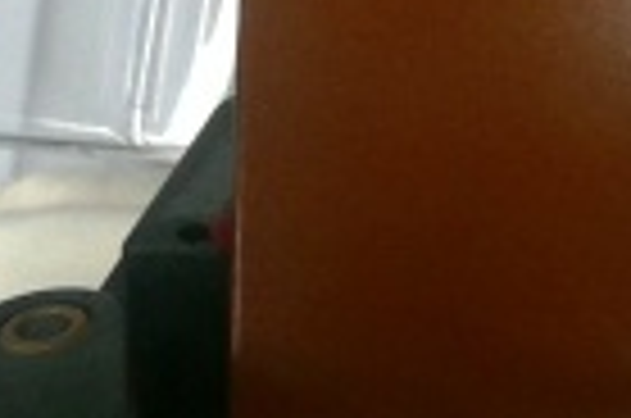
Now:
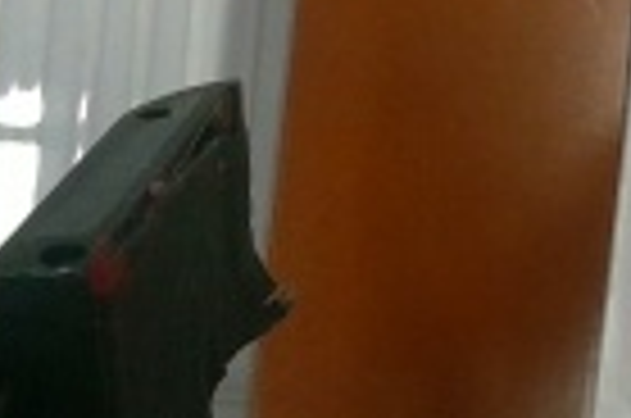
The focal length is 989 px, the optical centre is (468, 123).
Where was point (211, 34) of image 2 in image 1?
out of view
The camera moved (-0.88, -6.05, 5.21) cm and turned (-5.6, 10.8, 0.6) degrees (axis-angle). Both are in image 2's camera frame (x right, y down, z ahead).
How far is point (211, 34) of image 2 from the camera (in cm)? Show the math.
Same point in image 1: out of view, so can't triangulate
Estimated depth: about 19.6 cm
